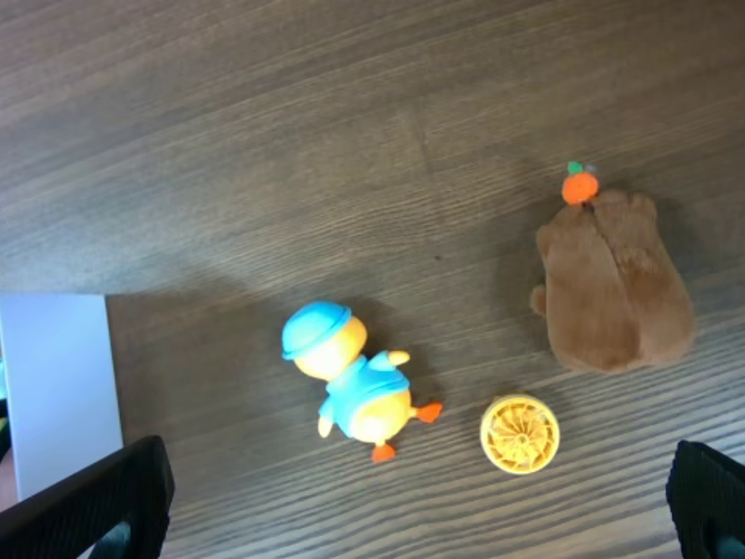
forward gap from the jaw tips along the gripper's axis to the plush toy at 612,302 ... 17.0 cm
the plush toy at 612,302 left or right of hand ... right
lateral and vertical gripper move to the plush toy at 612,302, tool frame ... right: 10.1 cm / down: 5.3 cm
